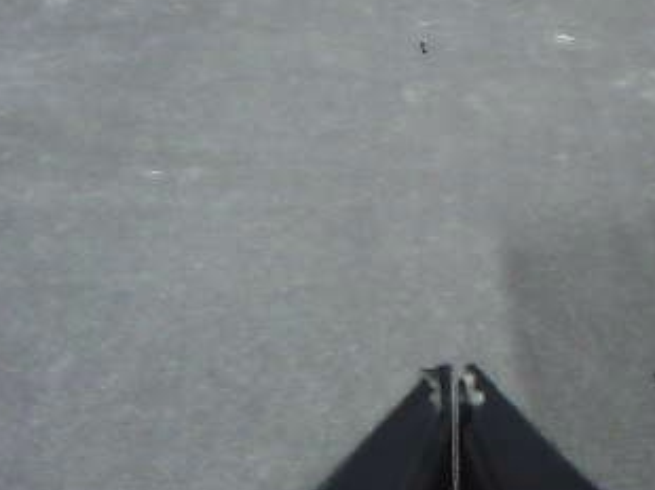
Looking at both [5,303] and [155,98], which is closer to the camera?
[5,303]

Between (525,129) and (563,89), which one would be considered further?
(563,89)

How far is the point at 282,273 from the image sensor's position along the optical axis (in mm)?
348

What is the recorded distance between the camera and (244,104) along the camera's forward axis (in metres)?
0.46

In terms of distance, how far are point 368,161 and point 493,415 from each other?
0.983 feet

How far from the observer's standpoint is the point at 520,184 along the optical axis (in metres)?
0.39

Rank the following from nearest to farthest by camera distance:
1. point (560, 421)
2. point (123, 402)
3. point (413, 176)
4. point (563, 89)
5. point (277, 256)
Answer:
point (560, 421), point (123, 402), point (277, 256), point (413, 176), point (563, 89)

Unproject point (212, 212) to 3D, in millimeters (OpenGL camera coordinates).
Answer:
(-44, 13, -383)

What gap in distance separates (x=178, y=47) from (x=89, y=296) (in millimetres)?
204

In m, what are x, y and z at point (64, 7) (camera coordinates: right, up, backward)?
(-0.146, 0.134, -0.560)

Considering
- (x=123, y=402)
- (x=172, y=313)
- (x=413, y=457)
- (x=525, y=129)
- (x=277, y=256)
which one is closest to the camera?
(x=413, y=457)

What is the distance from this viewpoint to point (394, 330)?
31.9cm

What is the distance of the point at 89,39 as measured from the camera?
0.52 meters

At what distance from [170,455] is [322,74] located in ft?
0.80

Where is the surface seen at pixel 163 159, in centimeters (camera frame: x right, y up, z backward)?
(-6.9, 3.7, -41.9)

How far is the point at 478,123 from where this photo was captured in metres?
0.43

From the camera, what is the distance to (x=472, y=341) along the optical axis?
31.3 cm

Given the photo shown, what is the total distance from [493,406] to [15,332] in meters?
0.25

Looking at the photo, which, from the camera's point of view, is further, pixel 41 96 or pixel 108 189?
pixel 41 96

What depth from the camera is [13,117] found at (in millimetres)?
456

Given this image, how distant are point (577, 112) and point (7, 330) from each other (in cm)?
25.8

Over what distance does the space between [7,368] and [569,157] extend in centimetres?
23.2

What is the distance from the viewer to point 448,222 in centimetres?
36.8
